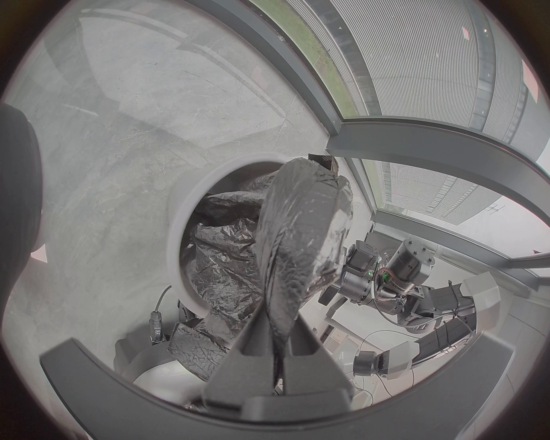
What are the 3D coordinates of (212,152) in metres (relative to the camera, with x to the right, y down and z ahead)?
(-0.144, -0.158, 0.312)

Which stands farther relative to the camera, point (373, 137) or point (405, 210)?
point (405, 210)

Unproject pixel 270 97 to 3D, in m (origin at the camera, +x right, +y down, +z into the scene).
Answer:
(-0.012, -0.352, 0.350)

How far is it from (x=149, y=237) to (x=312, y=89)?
0.627m

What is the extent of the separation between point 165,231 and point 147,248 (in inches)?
2.39

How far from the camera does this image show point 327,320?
5.580 feet

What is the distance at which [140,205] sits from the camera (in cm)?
24.2

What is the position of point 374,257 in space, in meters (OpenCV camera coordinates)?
(0.140, 0.051, 0.182)

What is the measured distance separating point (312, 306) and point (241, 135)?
1.422 metres

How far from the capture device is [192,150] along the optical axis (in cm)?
28.1

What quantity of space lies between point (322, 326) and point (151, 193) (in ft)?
8.179

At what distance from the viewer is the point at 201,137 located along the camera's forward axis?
0.930ft

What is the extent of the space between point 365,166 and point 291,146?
66.4 centimetres

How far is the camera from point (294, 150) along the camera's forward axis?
0.468 m

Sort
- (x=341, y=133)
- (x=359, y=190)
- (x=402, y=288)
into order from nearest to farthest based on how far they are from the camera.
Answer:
(x=402, y=288)
(x=341, y=133)
(x=359, y=190)

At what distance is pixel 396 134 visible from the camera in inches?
14.81

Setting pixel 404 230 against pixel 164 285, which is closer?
pixel 164 285

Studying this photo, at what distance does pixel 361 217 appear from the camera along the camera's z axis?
1281mm

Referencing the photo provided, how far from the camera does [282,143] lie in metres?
0.431

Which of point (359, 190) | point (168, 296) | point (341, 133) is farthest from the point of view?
point (359, 190)

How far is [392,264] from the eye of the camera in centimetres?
18.2

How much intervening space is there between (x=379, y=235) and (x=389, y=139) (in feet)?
5.228
